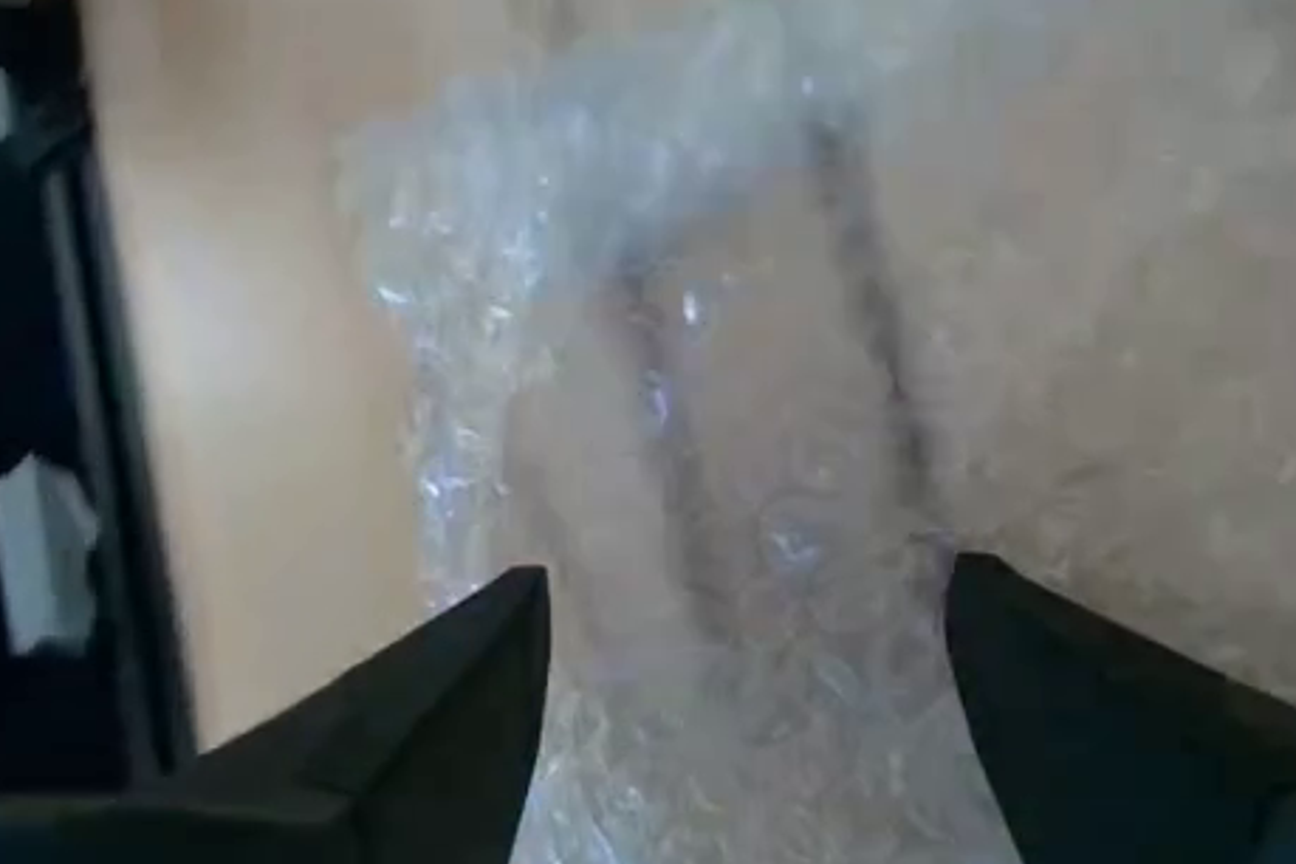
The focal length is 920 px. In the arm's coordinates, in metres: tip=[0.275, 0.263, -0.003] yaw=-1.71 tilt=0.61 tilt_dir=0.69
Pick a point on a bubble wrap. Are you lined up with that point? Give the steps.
Bubble wrap: pixel (1032, 249)
Where the gripper would land if lowered straight down: (783, 605)
Error right in the picture ≈ 0.029 m
Error up in the picture ≈ 0.041 m
Picture right, in the arm's axes = (cos(yaw), sin(yaw)) = (cos(-1.71), sin(-1.71)) = (-0.139, -0.990)
Picture up, in the arm's axes = (-sin(yaw), cos(yaw)) = (0.990, -0.139)
Move = error right × picture right + error up × picture up = 0.029 × (-0.139, -0.990) + 0.041 × (0.990, -0.139) = (0.037, -0.034) m
Goal = tip + move = (0.275, 0.263) + (0.037, -0.034) = (0.312, 0.229) m
Length of the move = √(0.037² + (-0.034)²) = 0.050 m
Lined up (within 0.02 m)? 0.050 ≥ 0.02, so no
